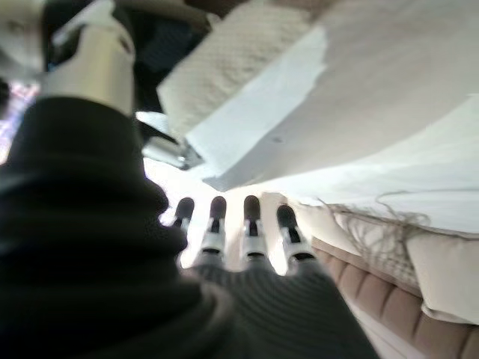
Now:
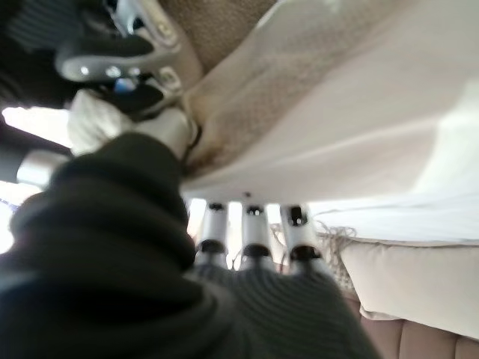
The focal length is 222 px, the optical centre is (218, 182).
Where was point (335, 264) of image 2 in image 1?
[399, 253]
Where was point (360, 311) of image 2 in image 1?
[422, 308]
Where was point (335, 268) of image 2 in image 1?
[398, 258]
